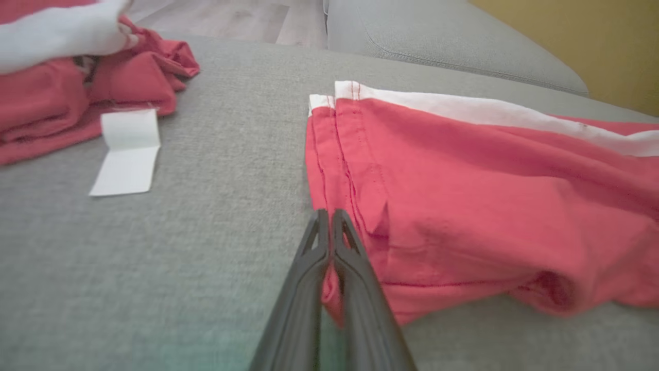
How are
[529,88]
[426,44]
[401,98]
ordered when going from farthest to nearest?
[426,44] > [529,88] > [401,98]

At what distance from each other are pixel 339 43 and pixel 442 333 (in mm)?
813

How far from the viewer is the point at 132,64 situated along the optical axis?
13.9cm

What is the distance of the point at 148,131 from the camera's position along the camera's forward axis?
0.440 feet

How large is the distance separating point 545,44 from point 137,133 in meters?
1.027

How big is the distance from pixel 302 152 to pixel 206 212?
6.4cm

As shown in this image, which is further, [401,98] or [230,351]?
[401,98]

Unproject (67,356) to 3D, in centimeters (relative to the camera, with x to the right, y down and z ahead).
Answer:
(-8.7, 5.3, 7.7)

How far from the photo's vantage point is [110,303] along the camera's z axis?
8.8cm

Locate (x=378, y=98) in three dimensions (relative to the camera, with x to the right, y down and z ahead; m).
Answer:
(0.033, -0.068, 0.174)

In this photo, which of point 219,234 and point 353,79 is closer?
point 219,234

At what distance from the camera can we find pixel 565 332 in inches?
4.17

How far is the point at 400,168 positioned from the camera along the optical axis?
5.49 inches

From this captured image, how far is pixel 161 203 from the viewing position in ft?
0.379

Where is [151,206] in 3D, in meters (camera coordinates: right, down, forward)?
(-0.082, 0.005, 0.114)

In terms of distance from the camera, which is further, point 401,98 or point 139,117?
point 401,98

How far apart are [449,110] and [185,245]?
176 mm

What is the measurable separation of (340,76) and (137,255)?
0.680 feet

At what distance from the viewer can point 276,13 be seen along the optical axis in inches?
65.94

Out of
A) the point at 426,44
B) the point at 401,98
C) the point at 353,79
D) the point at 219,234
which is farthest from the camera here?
the point at 426,44

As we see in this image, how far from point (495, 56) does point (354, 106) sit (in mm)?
512

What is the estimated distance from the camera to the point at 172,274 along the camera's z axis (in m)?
0.098

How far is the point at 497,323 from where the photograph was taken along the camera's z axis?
0.104 m
